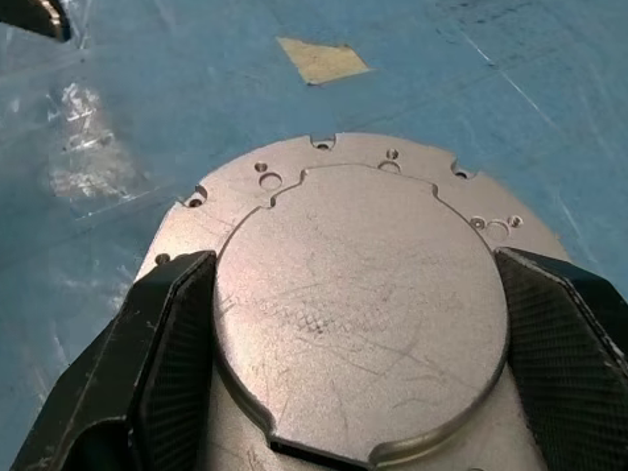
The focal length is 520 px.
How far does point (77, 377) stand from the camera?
65mm

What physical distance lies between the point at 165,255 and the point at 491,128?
0.12m

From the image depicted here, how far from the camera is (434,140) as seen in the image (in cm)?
17.6

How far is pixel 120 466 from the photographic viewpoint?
0.06 metres

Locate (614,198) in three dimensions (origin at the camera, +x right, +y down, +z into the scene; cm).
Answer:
(9.6, -1.2, 16.8)

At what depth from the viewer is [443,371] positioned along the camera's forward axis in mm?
86

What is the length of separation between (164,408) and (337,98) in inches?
5.45

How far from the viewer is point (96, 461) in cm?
5.9

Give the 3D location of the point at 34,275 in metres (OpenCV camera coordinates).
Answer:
(-0.077, 0.011, 0.142)

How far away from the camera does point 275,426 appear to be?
0.261ft

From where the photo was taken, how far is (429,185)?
10.9cm

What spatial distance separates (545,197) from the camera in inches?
6.55

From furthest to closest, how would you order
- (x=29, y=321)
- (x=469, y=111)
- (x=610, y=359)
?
(x=469, y=111) > (x=29, y=321) > (x=610, y=359)

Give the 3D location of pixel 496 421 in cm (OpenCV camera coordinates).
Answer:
(3.0, 3.0, 8.6)

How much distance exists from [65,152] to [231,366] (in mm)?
115

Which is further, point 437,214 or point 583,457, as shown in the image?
point 437,214

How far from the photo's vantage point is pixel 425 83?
7.47 inches

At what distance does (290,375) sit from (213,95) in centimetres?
12.5

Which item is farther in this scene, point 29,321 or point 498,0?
point 498,0

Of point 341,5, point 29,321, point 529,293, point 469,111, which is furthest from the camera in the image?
point 341,5

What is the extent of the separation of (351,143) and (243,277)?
0.04 m
